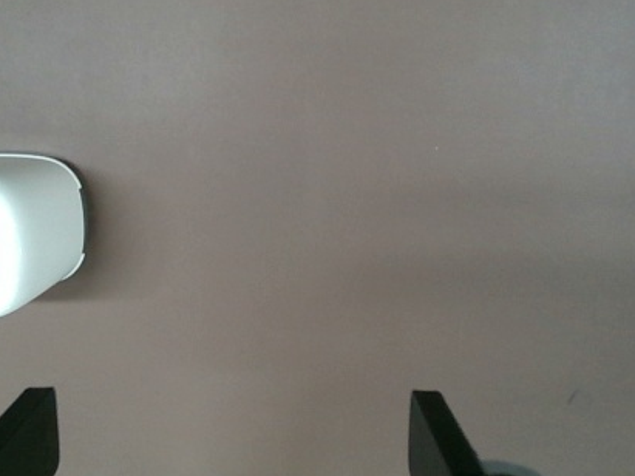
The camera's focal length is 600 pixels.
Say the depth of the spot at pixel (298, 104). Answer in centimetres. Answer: 61.4
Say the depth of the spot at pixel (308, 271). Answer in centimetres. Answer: 65.1
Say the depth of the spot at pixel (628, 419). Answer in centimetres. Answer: 70.3
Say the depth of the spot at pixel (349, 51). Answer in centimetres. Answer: 60.6
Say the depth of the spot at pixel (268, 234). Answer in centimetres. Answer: 64.0
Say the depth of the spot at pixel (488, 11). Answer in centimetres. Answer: 60.5
